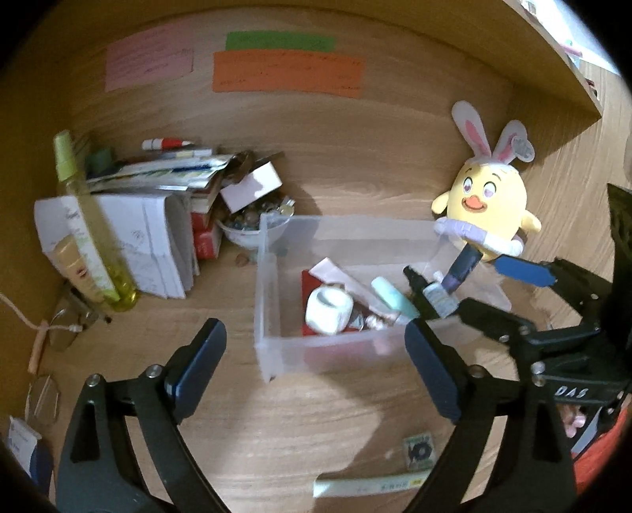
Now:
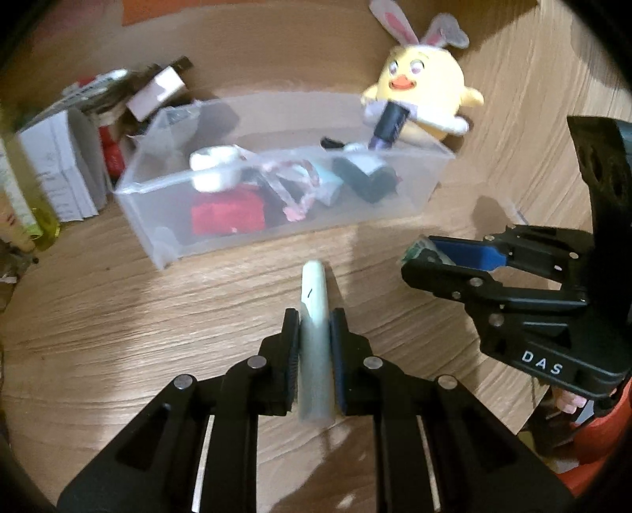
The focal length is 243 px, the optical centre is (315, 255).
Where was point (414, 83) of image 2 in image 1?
[485, 206]
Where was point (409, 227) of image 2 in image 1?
[462, 356]
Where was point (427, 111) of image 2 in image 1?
[493, 238]
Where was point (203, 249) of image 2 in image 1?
[307, 372]
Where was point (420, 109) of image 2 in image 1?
[487, 236]
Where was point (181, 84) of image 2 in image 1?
[279, 184]
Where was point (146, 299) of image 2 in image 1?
[254, 405]
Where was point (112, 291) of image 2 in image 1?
[215, 389]
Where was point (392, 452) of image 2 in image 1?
on the gripper
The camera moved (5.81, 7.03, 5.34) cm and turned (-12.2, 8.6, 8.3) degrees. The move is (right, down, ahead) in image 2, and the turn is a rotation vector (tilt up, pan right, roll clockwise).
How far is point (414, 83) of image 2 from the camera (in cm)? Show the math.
Match in image 1: (485, 206)
Lens distortion: too large to triangulate
Depth by eye: about 26.3 cm
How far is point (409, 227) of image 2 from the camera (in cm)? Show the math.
Match in image 1: (462, 356)
Lens distortion: too large to triangulate
Depth by eye: about 22.1 cm
